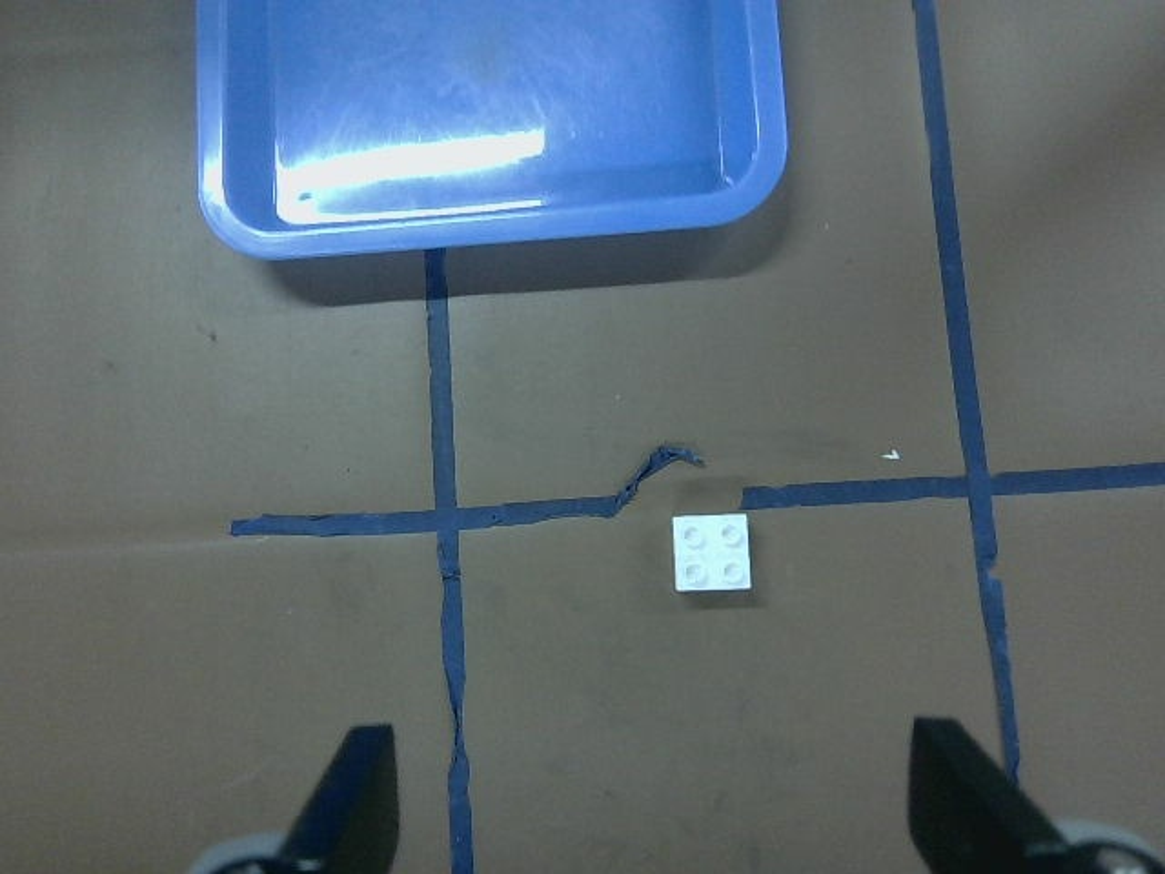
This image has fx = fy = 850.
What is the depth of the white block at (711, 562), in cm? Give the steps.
True span ≈ 3.1 cm
Endpoints: (710, 516), (713, 591)
Span in pixels = sqrt((713 - 710)^2 + (591 - 516)^2) = 75 px
Depth = focal length * true span / span in pixels = 850 * 3.1 / 75 = 35.1 cm
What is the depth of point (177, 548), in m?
0.40
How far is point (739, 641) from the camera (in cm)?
37.4
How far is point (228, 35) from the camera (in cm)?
39.3
